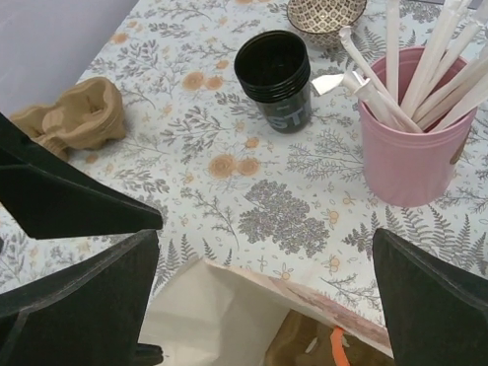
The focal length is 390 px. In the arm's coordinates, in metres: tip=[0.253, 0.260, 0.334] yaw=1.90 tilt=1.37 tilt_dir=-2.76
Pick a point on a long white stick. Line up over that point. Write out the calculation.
Long white stick: pixel (392, 8)
Where the gripper would land: (343, 339)
Gap right in the image ≈ 0.087 m
Gap up in the image ≈ 0.252 m
Image right, in the arm's axes = (cos(yaw), sin(yaw)) = (cos(1.90), sin(1.90)) = (-0.323, 0.946)
Image up, in the arm's axes = (-sin(yaw), cos(yaw)) = (-0.946, -0.323)
Move = gap right × image right + gap up × image up = 0.087 × (-0.323, 0.946) + 0.252 × (-0.946, -0.323) = (-0.266, 0.001) m
New position = tip + move = (0.253, 0.260) + (-0.266, 0.001) = (-0.013, 0.261) m
Distance to move = √((-0.266)² + 0.001²) = 0.266 m
Lined up before moving (within 0.02 m)? 0.266 ≥ 0.02, so no
